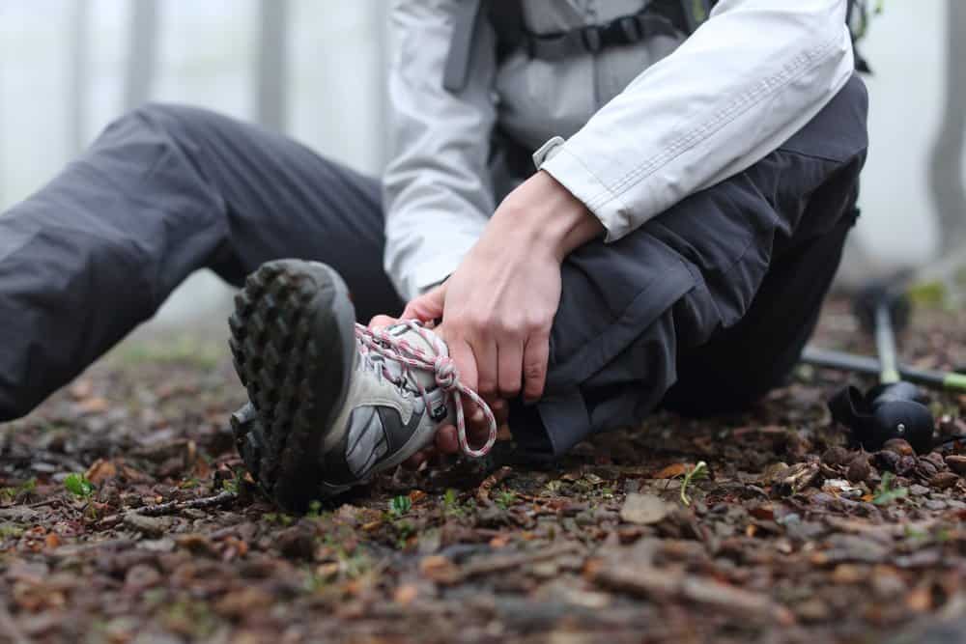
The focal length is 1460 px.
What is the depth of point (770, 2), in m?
1.33
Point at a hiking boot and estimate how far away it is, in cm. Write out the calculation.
Pixel: (333, 385)
Edges: (233, 314), (482, 455)
Span in pixels = √((482 - 233)² + (455 - 314)²) = 286 px
Physical span ≈ 23.7 cm
Distance from the camera = focal length × physical span / span in pixels = 1460 × 23.7 / 286 = 121.0 cm
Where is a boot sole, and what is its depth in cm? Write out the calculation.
Pixel: (292, 374)
Edges: (284, 507), (296, 260)
Span in pixels = √((296 - 284)² + (507 - 260)²) = 247 px
Physical span ≈ 20.0 cm
Distance from the camera = focal length × physical span / span in pixels = 1460 × 20.0 / 247 = 118.2 cm
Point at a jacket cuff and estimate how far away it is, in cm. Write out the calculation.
Pixel: (584, 187)
Edges: (544, 144), (629, 232)
Span in pixels = √((629 - 544)² + (232 - 144)²) = 122 px
Physical span ≈ 10.7 cm
Distance from the camera = focal length × physical span / span in pixels = 1460 × 10.7 / 122 = 128.0 cm
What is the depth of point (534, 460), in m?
1.33
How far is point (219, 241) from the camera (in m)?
1.66
